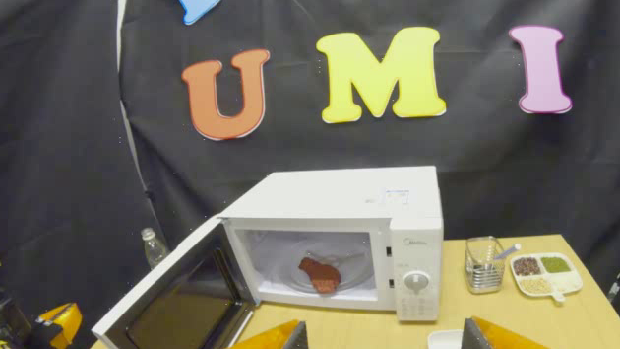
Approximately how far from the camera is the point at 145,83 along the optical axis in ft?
3.371

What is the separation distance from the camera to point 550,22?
62.8 centimetres

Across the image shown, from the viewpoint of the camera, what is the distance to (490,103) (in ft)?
2.600

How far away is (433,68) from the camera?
0.836 m

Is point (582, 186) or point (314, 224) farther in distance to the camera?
point (582, 186)

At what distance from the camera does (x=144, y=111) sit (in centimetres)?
105.7

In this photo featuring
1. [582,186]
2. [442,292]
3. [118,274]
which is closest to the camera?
[442,292]

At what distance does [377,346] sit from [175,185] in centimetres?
96.7

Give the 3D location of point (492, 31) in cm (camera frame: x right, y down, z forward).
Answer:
(50.2, -50.3, 72.8)

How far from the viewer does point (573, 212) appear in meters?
0.759

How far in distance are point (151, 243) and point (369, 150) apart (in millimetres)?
685

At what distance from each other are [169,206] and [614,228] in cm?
169.0

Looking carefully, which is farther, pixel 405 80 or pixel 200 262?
pixel 405 80

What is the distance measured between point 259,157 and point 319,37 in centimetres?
47.1

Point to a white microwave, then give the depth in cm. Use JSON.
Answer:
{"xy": [350, 220], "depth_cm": 51.7}

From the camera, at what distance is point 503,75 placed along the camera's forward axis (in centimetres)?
75.3

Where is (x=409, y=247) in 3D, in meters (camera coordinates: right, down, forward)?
(0.155, 0.131, 0.465)

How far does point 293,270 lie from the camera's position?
0.714 meters
